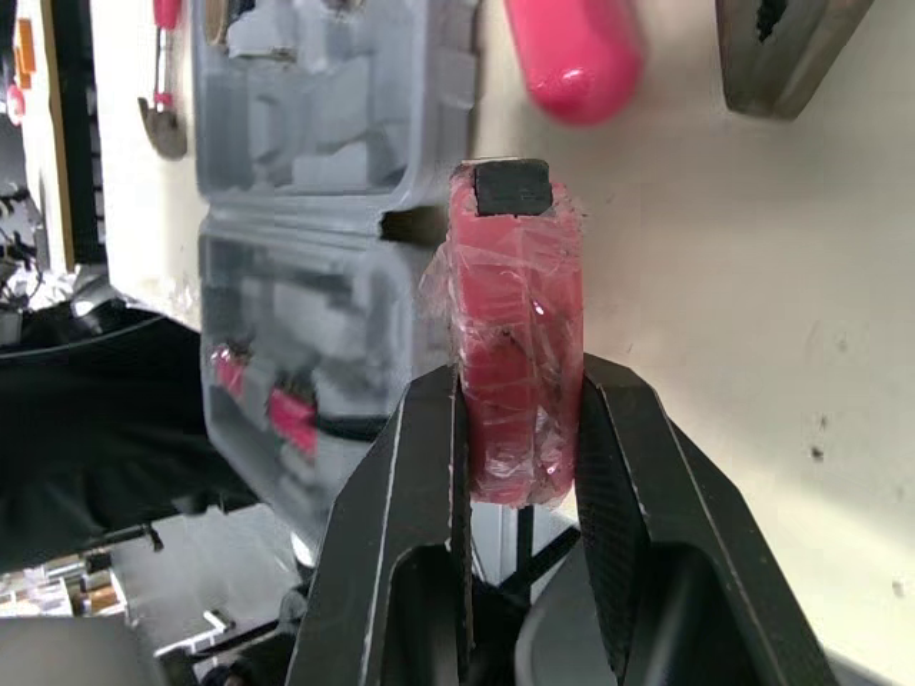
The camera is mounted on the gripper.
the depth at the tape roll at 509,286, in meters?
0.076

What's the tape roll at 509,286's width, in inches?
0.7

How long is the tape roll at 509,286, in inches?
2.1

